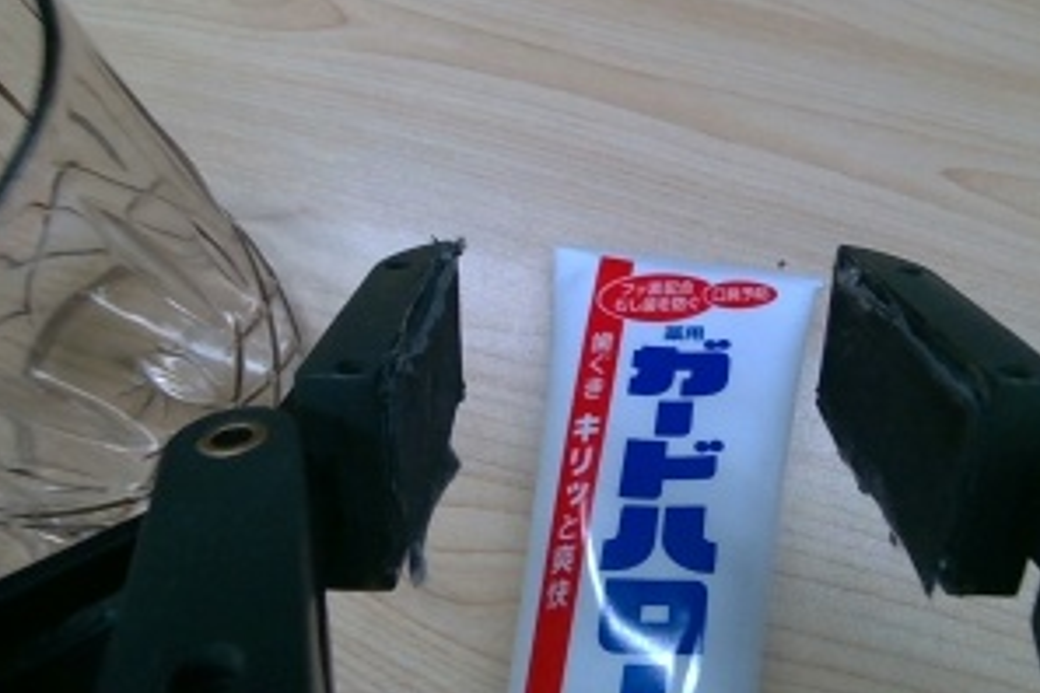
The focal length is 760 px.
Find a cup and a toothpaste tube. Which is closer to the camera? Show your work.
Cup: at (68, 320), depth ≈ 10.6 cm
Toothpaste tube: at (677, 355), depth ≈ 15.7 cm
Compare the depths: 10.6 < 15.7
Answer: cup
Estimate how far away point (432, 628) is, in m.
0.154
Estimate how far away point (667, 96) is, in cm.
20.9
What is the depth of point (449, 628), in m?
0.154
